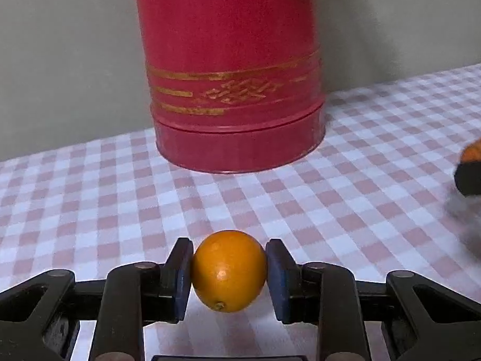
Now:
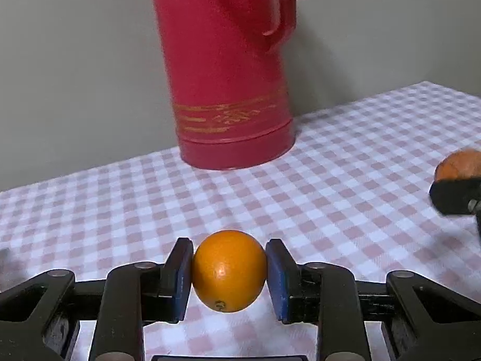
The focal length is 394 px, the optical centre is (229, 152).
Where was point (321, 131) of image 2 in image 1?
[361, 119]
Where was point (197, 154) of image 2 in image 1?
[180, 148]
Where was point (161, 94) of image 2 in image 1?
[137, 54]
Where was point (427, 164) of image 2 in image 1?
out of view
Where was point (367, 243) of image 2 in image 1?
hidden
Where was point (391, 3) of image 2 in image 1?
out of view
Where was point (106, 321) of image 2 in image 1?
on the gripper
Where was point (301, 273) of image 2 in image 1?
on the gripper
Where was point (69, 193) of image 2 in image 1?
out of view
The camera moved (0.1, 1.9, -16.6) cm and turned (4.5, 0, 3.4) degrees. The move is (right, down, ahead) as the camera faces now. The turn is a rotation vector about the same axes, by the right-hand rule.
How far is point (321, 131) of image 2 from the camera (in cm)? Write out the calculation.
In image 1: (361, 119)
Lens distortion: too large to triangulate
Estimated depth: about 53.3 cm
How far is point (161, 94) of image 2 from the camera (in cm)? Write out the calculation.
In image 1: (137, 54)
Lens distortion: small
Corrected for the turn = (137, 54) rotated by (-4.5, 0, -3.4) degrees = (134, 92)
Parallax in x = 134 - 161 = -27 px
Pixels from centre = 134 - 229 = -95 px
Depth = (focal length * move right - pixels from centre * move ahead) / parallax = (394 * 0.1 - (-95) * (-16.6)) / (-27) = (39.4 - 1577) / (-27) = -1537.6 / (-27) = 56.9 cm
